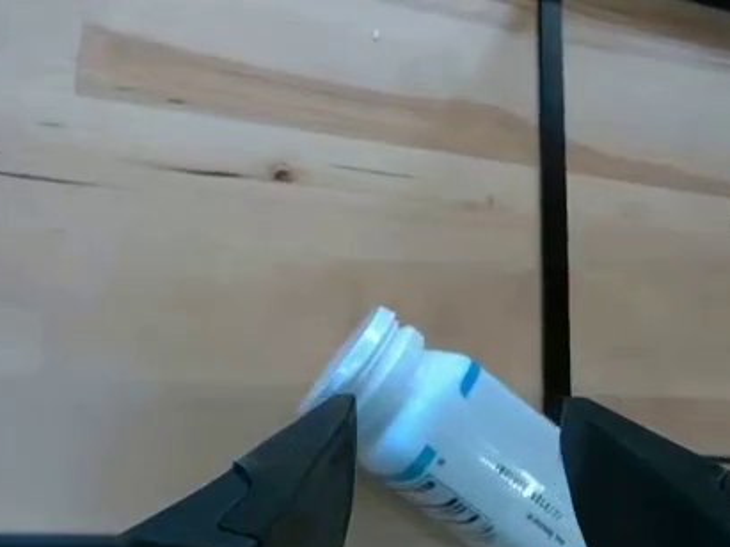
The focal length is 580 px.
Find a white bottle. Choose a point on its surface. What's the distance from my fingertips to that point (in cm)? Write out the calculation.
Where the fingertips would meet: pixel (470, 425), depth ≈ 11.0 cm
White bottle: pixel (459, 444), depth ≈ 14.4 cm
Ahead = object depth - fingertip depth = 14.4 - 11.0 = 3.4 cm
Right of the fingertips ≈ 0.0 cm
Down from the fingertips ≈ 1.1 cm
Distance = √(ahead² + right² + down²) = √(3.4² + 0.0² + 1.1²) = 3.6 cm
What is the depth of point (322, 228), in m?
0.195
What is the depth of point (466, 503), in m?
0.143
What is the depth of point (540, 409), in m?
0.208
